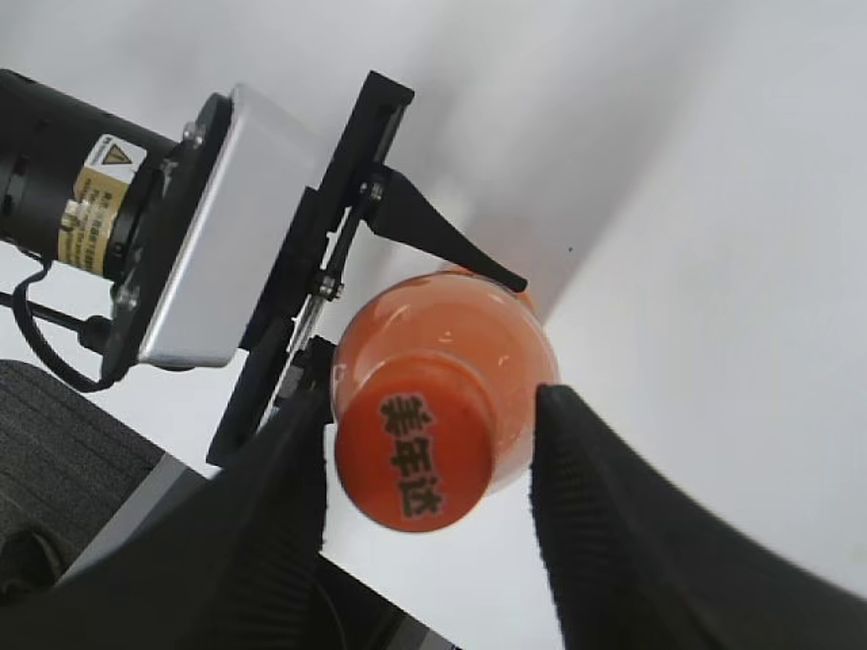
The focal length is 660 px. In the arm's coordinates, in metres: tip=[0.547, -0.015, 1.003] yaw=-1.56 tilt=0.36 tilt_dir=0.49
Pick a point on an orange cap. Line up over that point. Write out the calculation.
Orange cap: pixel (413, 447)
Going straight down, the gripper lands at: (430, 439)
Error right in the image ≈ -0.003 m
Error up in the image ≈ -0.001 m
Image right, in the arm's axes = (cos(yaw), sin(yaw)) = (cos(-1.56), sin(-1.56)) = (0.011, -1.000)
Image up, in the arm's axes = (-sin(yaw), cos(yaw)) = (1.000, 0.011)
Move = error right · image right + error up · image up = -0.003 · (0.011, -1.000) + (-0.001) · (1.000, 0.011) = (-0.001, 0.003) m
Goal = tip + move = (0.547, -0.015) + (-0.001, 0.003) = (0.546, -0.012) m
Length of the move = √((-0.001)² + 0.003²) = 0.003 m
Lined up to begin with (within 0.02 m)? 0.003 < 0.02, so yes
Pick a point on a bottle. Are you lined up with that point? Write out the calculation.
Bottle: pixel (443, 359)
Going straight down, the gripper lands at: (430, 439)
Error right in the image ≈ 0.000 m
Error up in the image ≈ 0.013 m
Image right, in the arm's axes = (cos(yaw), sin(yaw)) = (cos(-1.56), sin(-1.56)) = (0.011, -1.000)
Image up, in the arm's axes = (-sin(yaw), cos(yaw)) = (1.000, 0.011)
Move = error right · image right + error up · image up = 0.000 · (0.011, -1.000) + 0.013 · (1.000, 0.011) = (0.013, 0.000) m
Goal = tip + move = (0.547, -0.015) + (0.013, 0.000) = (0.560, -0.015) m
Length of the move = √(0.013² + 0.000²) = 0.013 m
Lined up (within 0.02 m)? 0.013 < 0.02, so yes
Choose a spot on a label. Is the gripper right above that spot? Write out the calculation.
Label: pixel (106, 175)
Going straight down, the gripper lands at: (430, 439)
Error right in the image ≈ -0.123 m
Error up in the image ≈ 0.055 m
Image right, in the arm's axes = (cos(yaw), sin(yaw)) = (cos(-1.56), sin(-1.56)) = (0.011, -1.000)
Image up, in the arm's axes = (-sin(yaw), cos(yaw)) = (1.000, 0.011)
Move = error right · image right + error up · image up = -0.123 · (0.011, -1.000) + 0.055 · (1.000, 0.011) = (0.054, 0.124) m
Goal = tip + move = (0.547, -0.015) + (0.054, 0.124) = (0.601, 0.109) m
Length of the move = √(0.054² + 0.124²) = 0.135 m
Lined up (within 0.02 m)? 0.135 ≥ 0.02, so no
